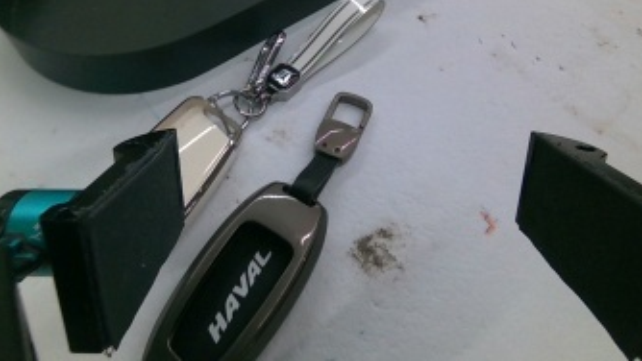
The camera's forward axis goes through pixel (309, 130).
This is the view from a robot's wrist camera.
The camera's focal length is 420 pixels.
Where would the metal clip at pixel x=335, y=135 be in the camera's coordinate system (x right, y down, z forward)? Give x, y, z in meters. [0.012, 0.002, 0.203]
